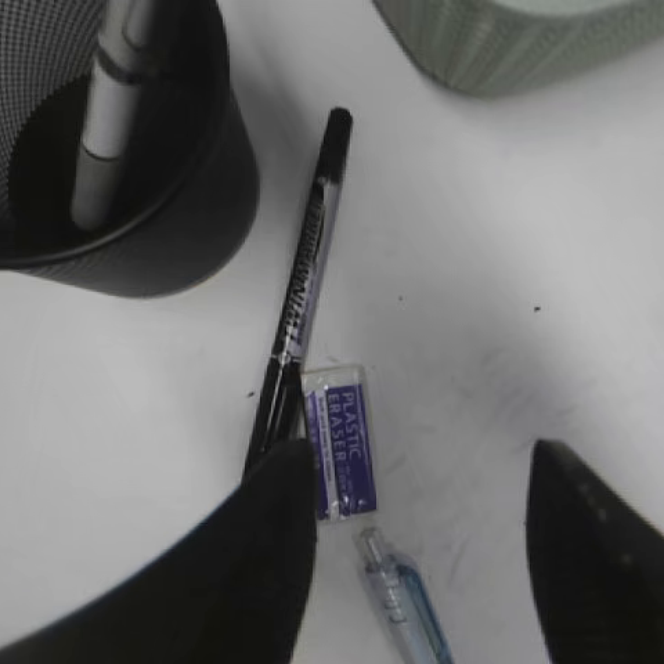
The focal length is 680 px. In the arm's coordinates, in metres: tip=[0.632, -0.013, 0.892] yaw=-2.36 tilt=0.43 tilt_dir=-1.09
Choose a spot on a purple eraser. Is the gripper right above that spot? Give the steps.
Purple eraser: pixel (340, 440)
Where the gripper would land: (373, 423)
Error right in the image ≈ -0.011 m
Error up in the image ≈ -0.005 m
Image right, in the arm's axes = (cos(yaw), sin(yaw)) = (cos(-2.36), sin(-2.36)) = (-0.710, -0.704)
Image up, in the arm's axes = (-sin(yaw), cos(yaw)) = (0.704, -0.710)
Move = error right × image right + error up × image up = -0.011 × (-0.710, -0.704) + (-0.005) × (0.704, -0.710) = (0.004, 0.011) m
Target = tip + move = (0.632, -0.013) + (0.004, 0.011) = (0.636, -0.002) m
Length of the move = √(0.004² + 0.011²) = 0.012 m
Lined up (within 0.02 m)? 0.012 < 0.02, so yes
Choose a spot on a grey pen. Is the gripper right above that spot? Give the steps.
Grey pen: pixel (104, 125)
Where the gripper would land: (373, 423)
Error right in the image ≈ -0.070 m
Error up in the image ≈ 0.080 m
Image right, in the arm's axes = (cos(yaw), sin(yaw)) = (cos(-2.36), sin(-2.36)) = (-0.710, -0.704)
Image up, in the arm's axes = (-sin(yaw), cos(yaw)) = (0.704, -0.710)
Move = error right × image right + error up × image up = -0.070 × (-0.710, -0.704) + 0.080 × (0.704, -0.710) = (0.106, -0.008) m
Target = tip + move = (0.632, -0.013) + (0.106, -0.008) = (0.738, -0.021) m
Length of the move = √(0.106² + (-0.008)²) = 0.106 m
Lined up (within 0.02 m)? 0.106 ≥ 0.02, so no
